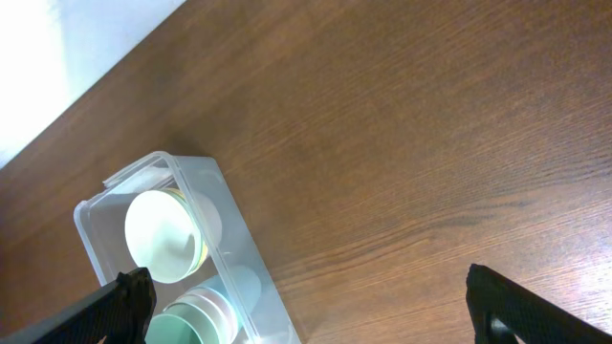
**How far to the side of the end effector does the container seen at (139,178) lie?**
left 21.1 centimetres

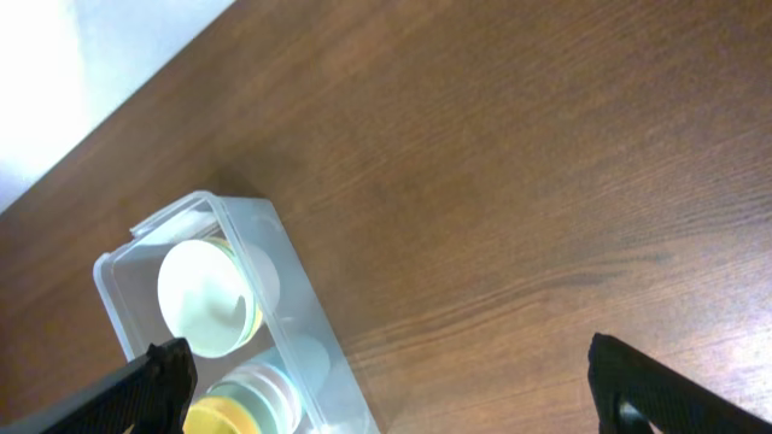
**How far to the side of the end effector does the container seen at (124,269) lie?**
left 28.2 centimetres

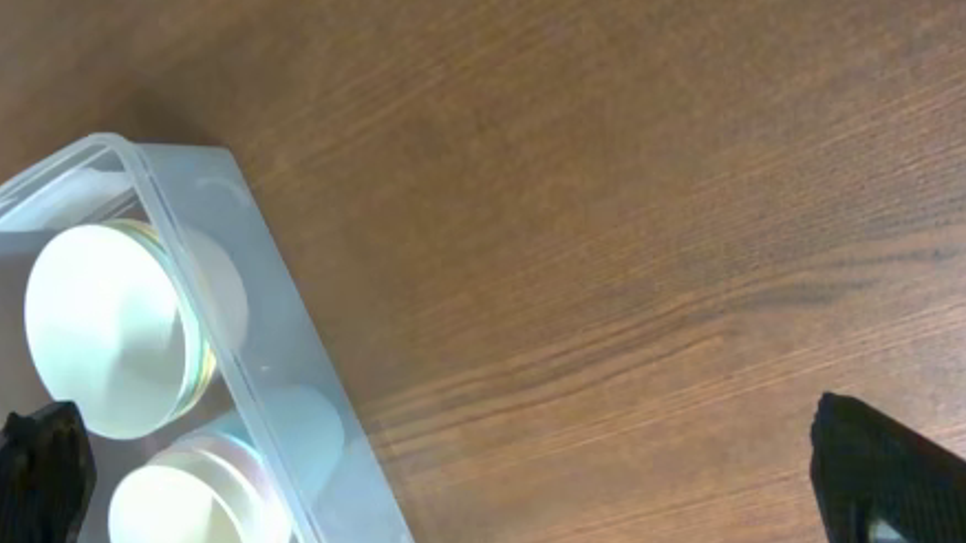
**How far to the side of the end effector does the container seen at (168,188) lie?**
left 13.4 centimetres

